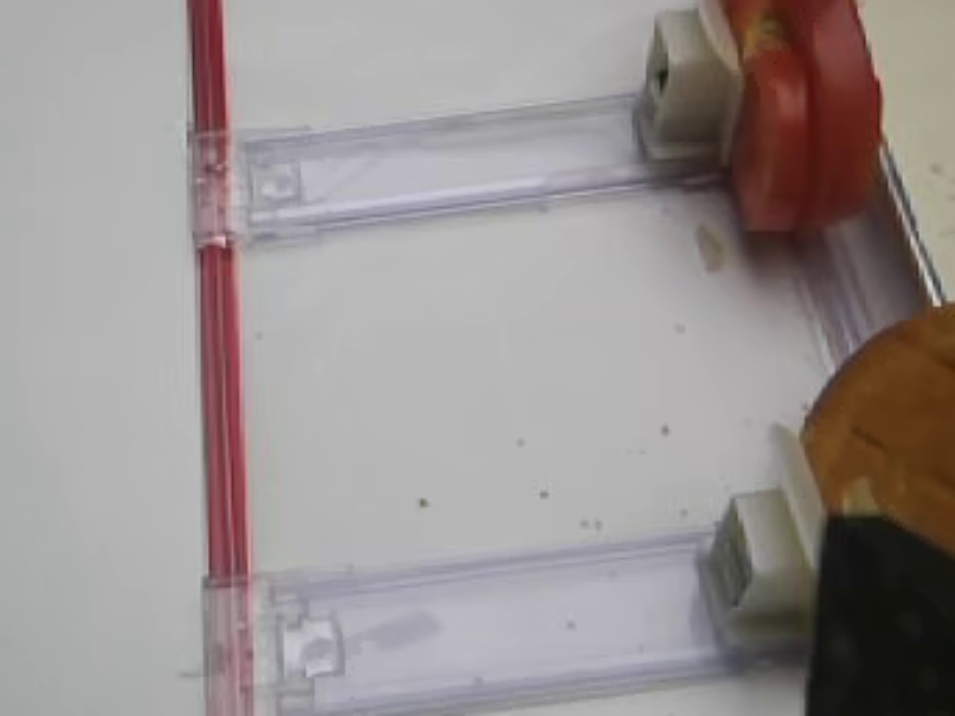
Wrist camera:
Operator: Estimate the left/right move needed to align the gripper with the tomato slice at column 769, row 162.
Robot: Around 9.8 centimetres right.
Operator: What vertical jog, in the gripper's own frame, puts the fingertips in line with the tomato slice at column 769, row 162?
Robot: It's 2.2 centimetres down.
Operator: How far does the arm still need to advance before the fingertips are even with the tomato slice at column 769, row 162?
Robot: Roughly 22.3 centimetres ahead of the tips.
